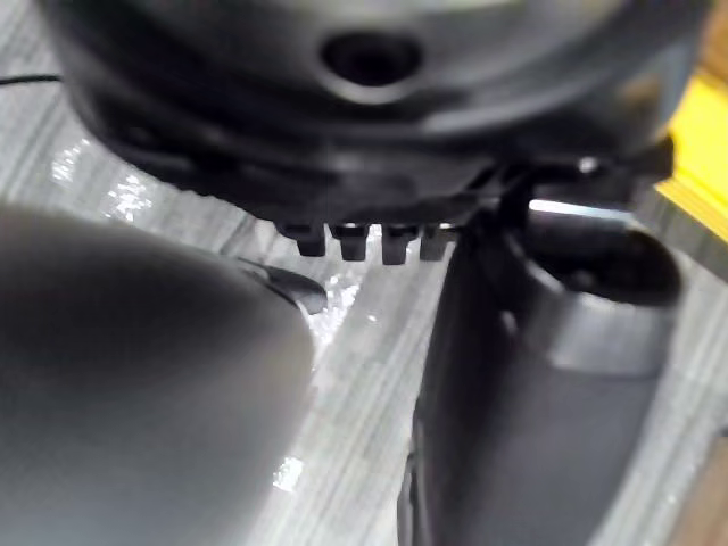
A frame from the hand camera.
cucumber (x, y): No cucumber in view
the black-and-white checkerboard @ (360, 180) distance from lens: Can't see any black-and-white checkerboard
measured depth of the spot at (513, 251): 47 mm
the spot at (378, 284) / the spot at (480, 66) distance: 566 mm
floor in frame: 1
